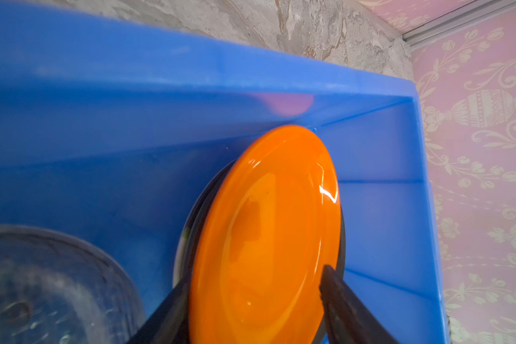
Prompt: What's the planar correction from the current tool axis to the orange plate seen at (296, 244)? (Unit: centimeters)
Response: right by 2, down by 2

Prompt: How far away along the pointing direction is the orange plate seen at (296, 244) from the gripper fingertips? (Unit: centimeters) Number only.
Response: 4

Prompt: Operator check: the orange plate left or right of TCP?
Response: right

